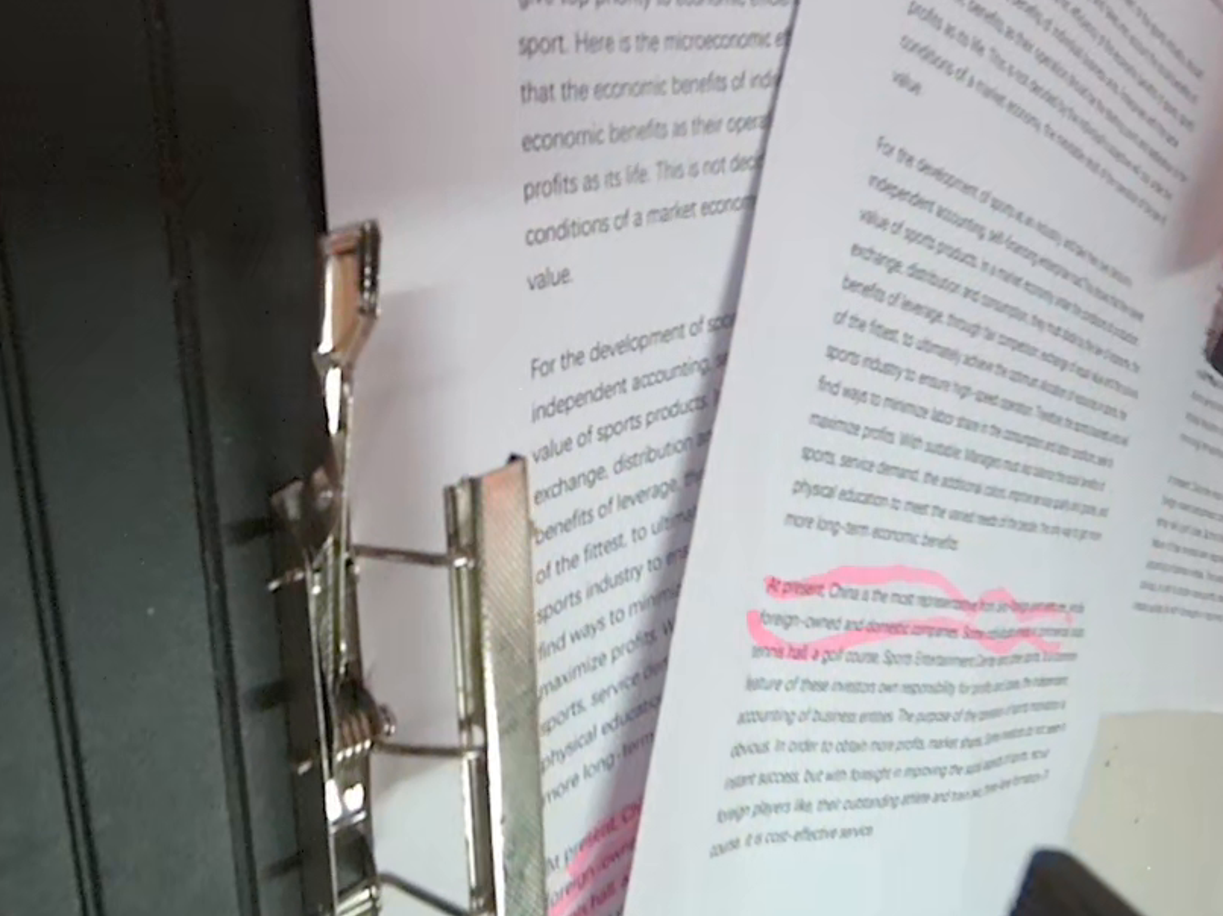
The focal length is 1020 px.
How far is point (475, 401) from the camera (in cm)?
15.1
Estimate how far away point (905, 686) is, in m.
0.239
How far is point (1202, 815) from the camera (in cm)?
39.1
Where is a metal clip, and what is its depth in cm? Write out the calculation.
Position in the image: (490, 511)
Endpoints: (289, 679), (536, 669)
Apparent size = sqrt((536 - 289)^2 + (679 - 669)^2) = 247 px
Actual size ≈ 3.3 cm
Distance = focal length * actual size / apparent size = 1020 * 3.3 / 247 = 13.6 cm
